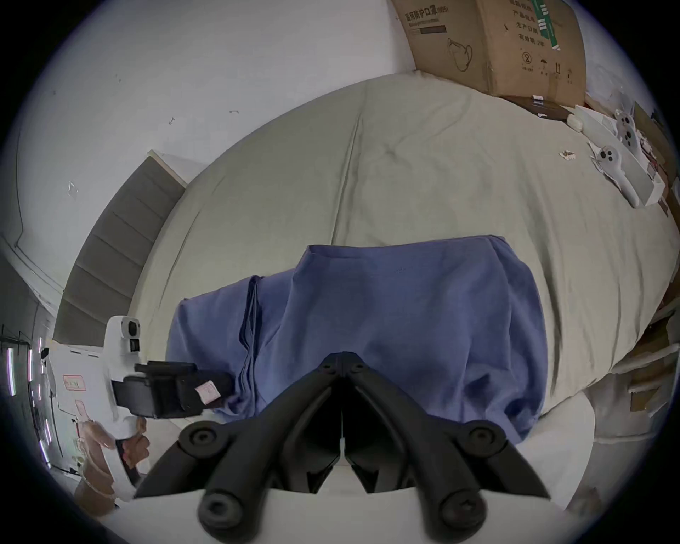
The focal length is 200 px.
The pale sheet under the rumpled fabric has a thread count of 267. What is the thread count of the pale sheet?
267
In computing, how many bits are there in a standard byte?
eight
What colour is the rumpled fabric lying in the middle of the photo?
purplish blue
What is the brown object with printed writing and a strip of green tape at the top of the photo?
a cardboard box
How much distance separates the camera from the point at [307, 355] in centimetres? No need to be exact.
15cm
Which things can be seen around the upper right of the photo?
cardboard box, white controllers, white tray
